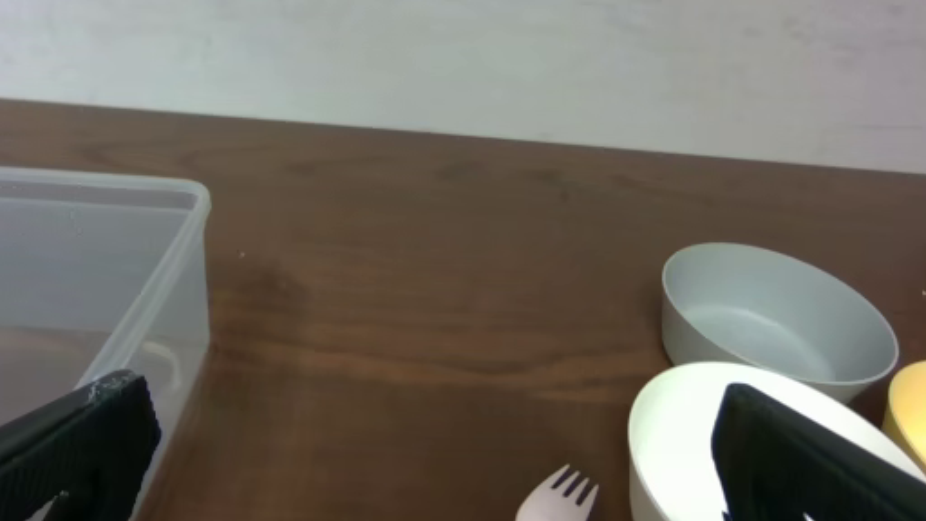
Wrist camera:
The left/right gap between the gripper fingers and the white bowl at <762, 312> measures 9 inches to the right.
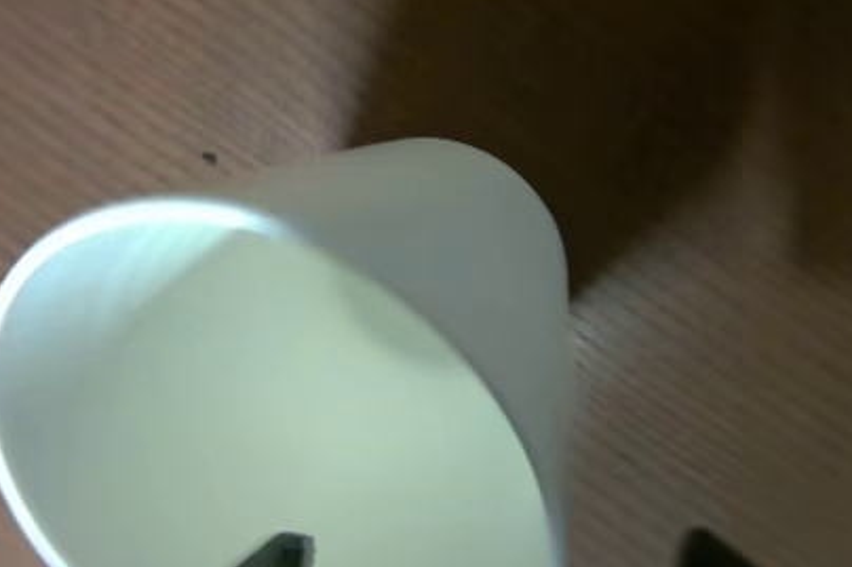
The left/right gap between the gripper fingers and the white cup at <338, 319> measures 1 inch to the left.
